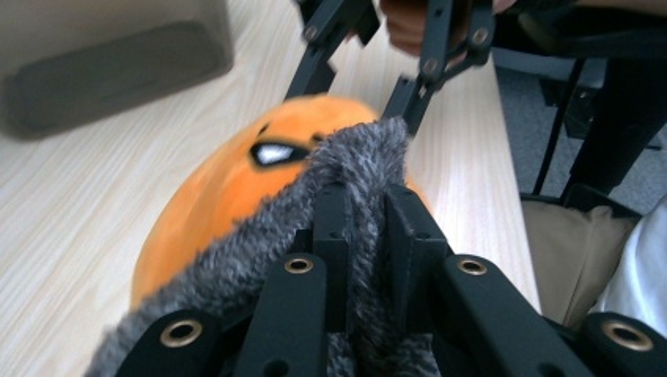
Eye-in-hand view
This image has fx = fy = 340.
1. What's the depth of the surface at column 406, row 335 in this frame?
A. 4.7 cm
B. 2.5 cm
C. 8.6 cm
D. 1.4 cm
C
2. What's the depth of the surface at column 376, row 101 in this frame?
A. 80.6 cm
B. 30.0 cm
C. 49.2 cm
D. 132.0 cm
B
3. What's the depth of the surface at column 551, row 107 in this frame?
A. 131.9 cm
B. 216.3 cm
A
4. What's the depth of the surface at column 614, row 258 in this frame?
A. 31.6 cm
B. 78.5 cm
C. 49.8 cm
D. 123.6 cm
A
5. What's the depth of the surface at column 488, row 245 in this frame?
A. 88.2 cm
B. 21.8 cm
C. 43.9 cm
B
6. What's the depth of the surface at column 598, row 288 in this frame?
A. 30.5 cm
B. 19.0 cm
A
